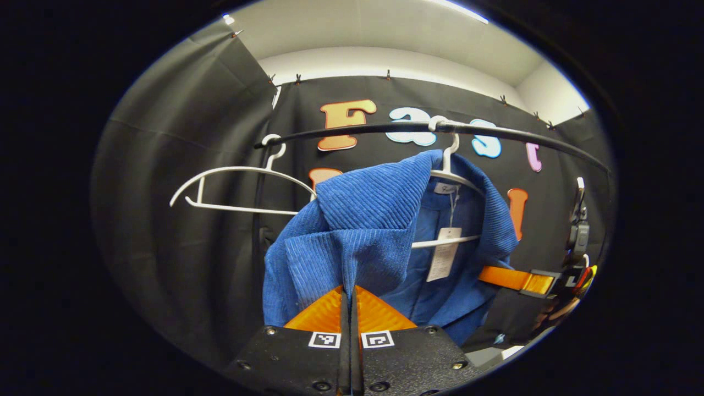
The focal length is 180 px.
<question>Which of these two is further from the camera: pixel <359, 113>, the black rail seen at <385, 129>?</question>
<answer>Pixel <359, 113></answer>
